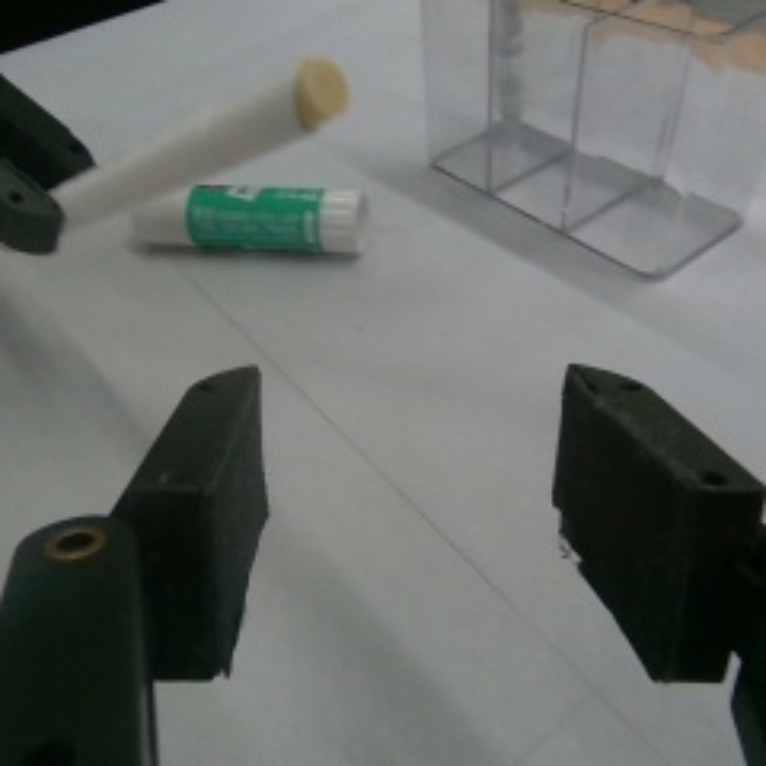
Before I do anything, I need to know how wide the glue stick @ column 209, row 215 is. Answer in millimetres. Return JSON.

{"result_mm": 24}

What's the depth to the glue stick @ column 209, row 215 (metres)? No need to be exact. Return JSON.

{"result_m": 0.28}

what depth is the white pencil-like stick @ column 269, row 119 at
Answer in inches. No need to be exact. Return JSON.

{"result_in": 5}

